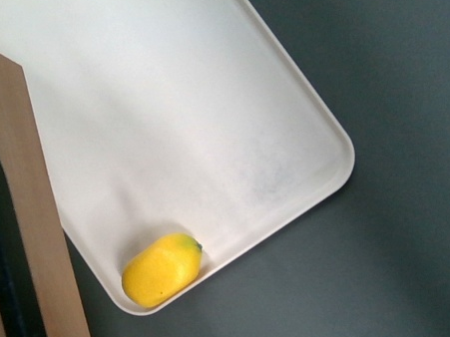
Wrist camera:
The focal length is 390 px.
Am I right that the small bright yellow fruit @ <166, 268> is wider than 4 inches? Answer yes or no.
No
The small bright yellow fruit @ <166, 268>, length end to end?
About 3.1 inches
